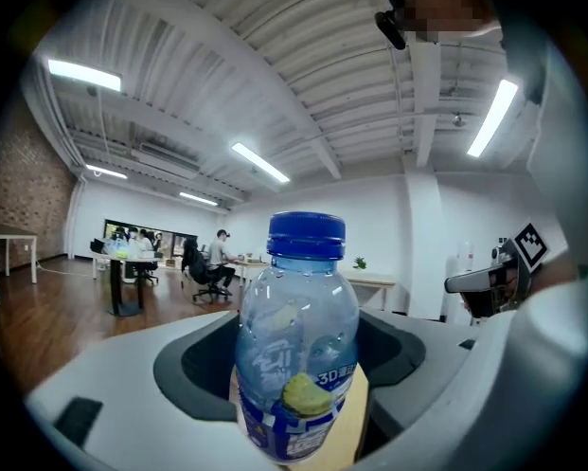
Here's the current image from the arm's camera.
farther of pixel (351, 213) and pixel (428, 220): pixel (351, 213)
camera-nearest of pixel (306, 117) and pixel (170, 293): pixel (306, 117)
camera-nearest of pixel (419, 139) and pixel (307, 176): pixel (419, 139)
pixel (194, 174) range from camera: 9.9 feet
